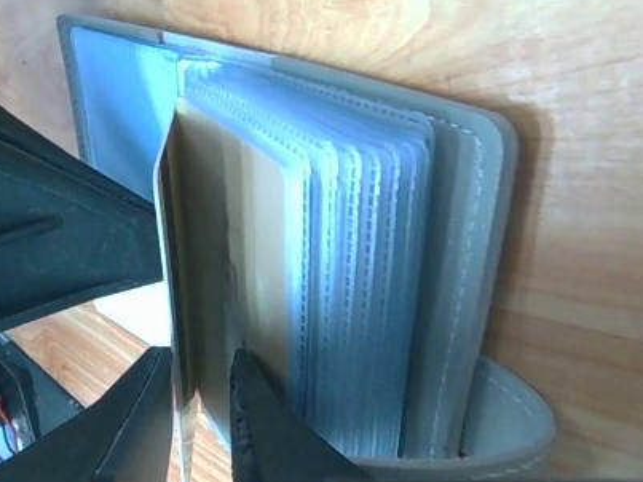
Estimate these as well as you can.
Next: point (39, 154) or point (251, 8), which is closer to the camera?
point (251, 8)

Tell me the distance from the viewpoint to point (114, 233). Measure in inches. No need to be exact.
7 in

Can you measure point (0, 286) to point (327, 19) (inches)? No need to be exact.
4 in

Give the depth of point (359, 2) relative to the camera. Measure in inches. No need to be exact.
5 in

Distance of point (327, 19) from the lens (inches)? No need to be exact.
5 in

